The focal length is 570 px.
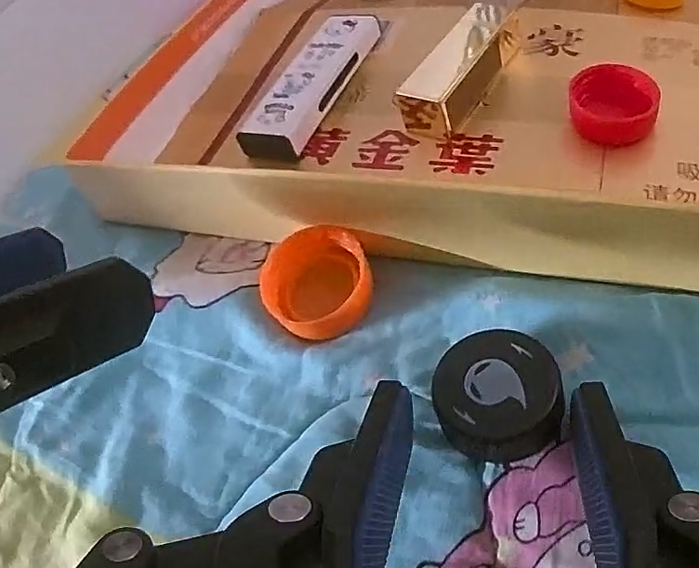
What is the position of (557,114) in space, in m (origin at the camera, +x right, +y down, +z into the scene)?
(0.069, -0.057, 0.178)

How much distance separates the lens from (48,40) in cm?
27.5

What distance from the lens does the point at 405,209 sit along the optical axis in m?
0.142

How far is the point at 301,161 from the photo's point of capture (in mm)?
202

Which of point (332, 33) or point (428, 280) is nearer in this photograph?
point (428, 280)

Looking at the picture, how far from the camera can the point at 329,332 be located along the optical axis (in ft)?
0.499

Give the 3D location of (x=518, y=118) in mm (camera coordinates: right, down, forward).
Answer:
(56, -56, 183)

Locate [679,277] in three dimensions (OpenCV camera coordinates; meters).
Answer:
(0.081, -0.001, 0.125)

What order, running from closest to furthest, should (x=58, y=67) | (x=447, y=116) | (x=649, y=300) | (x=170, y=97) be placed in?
(x=649, y=300) < (x=447, y=116) < (x=170, y=97) < (x=58, y=67)

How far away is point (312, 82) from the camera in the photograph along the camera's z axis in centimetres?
20.7

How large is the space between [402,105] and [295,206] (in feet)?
0.183

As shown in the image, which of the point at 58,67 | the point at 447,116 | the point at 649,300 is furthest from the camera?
the point at 58,67

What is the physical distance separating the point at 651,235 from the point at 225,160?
0.519ft

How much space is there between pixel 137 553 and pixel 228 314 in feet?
0.322

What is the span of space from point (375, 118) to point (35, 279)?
0.424ft

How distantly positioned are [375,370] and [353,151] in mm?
86

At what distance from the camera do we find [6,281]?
137mm

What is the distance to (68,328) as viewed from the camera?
10.0 centimetres

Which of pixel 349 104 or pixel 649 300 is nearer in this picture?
pixel 649 300

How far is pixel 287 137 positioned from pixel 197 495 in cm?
11.9

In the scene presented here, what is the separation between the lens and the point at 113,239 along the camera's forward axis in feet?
0.683

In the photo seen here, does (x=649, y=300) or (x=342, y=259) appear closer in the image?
(x=649, y=300)

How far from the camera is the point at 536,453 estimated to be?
4.69 inches
